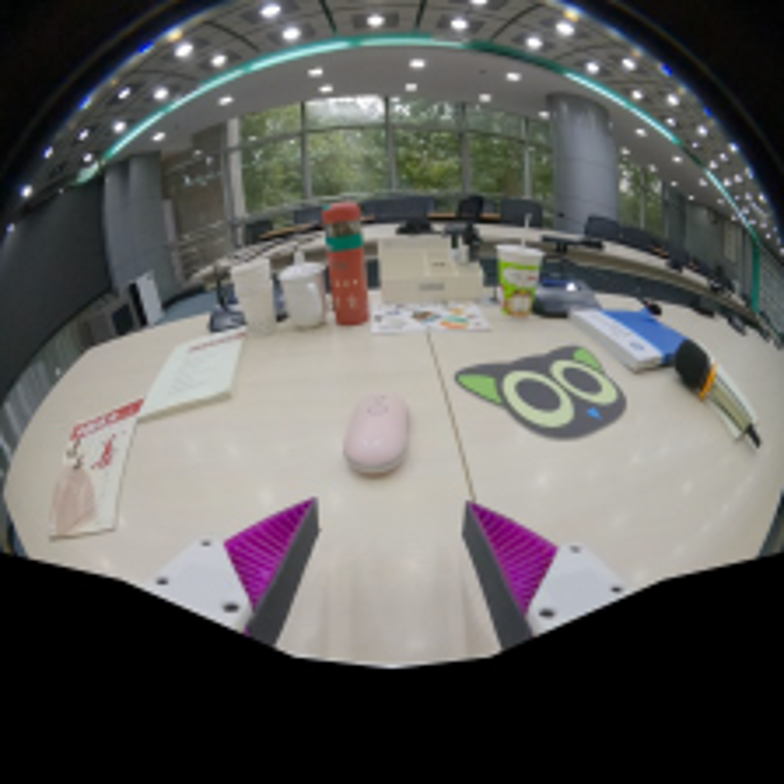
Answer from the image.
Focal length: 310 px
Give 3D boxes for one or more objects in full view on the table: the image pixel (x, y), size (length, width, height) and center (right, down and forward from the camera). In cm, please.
- pink computer mouse: [379, 425], [8.4, 5.7, 2.8], [-1.2, 4.3, 29.4] cm

